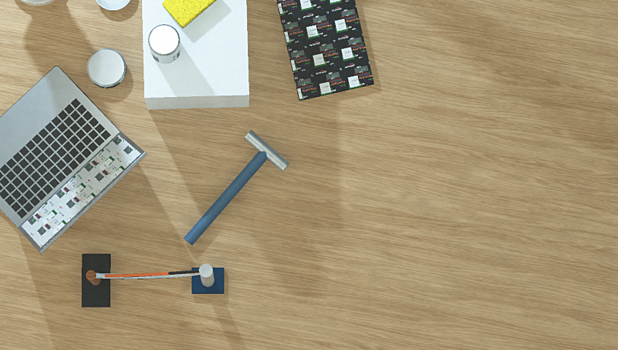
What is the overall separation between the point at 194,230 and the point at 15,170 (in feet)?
1.336

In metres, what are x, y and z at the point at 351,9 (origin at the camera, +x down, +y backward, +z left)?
(-0.361, -5.528, -0.093)

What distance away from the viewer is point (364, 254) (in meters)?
5.494

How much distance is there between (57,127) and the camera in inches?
216.09

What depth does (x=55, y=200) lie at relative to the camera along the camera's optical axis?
17.848 ft

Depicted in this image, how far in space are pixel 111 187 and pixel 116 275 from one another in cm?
18.8

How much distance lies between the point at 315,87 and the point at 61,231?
648 millimetres

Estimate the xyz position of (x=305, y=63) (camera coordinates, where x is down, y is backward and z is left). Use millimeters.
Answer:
(-242, -5514, 7)

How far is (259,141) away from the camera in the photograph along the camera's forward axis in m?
5.485

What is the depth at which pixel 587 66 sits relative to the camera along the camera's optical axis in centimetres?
554.8

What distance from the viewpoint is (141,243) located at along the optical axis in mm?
5482

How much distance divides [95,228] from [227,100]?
40.8cm

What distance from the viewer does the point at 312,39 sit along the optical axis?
5.520 metres

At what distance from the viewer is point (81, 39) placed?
217.39 inches
